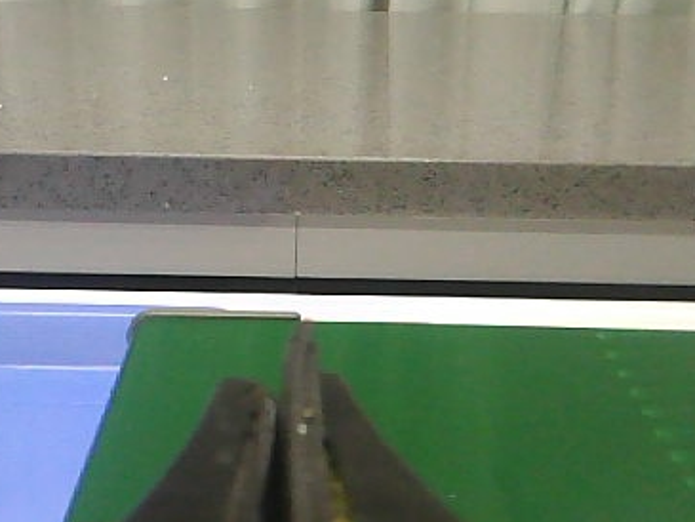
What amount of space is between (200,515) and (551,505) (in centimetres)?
26.9

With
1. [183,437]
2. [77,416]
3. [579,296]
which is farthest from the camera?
[579,296]

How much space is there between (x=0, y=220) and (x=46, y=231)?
0.096 feet

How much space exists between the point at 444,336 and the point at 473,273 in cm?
19.6

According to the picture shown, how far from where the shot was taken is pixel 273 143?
603 millimetres

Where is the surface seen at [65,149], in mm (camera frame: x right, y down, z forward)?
(-176, -69, 573)

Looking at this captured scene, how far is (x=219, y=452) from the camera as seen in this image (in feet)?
0.300

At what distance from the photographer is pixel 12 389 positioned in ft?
1.585

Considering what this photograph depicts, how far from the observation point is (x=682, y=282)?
633 millimetres

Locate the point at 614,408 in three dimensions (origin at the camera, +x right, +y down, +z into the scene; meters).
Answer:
(0.105, 0.058, 0.386)

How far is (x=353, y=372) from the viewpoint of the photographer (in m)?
0.400

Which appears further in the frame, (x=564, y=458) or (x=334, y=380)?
(x=564, y=458)

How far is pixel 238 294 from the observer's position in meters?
0.610

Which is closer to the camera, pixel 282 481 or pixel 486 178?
pixel 282 481

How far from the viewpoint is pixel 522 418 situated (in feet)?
1.233

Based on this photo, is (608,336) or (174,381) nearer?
(174,381)

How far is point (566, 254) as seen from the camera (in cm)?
62.0

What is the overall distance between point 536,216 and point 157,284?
0.816 ft

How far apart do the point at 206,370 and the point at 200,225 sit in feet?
0.714

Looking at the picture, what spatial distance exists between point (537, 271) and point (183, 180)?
0.237 meters

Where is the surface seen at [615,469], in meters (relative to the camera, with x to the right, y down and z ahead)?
(0.095, 0.074, 0.350)

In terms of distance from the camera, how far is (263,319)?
0.434 metres

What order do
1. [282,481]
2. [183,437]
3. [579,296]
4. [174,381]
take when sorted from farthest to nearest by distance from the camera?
[579,296]
[174,381]
[183,437]
[282,481]
